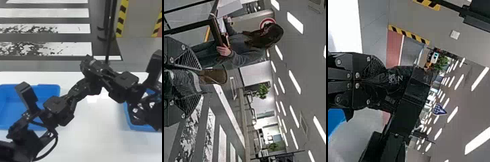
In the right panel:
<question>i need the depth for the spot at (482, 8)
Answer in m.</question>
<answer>1.303</answer>
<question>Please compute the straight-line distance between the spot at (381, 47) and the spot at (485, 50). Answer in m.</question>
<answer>1.895</answer>
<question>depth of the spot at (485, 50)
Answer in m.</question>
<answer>2.249</answer>
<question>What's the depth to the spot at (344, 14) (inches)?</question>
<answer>20.4</answer>
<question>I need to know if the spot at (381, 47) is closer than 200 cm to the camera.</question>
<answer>no</answer>
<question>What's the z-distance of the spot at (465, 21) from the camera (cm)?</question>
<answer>150.3</answer>
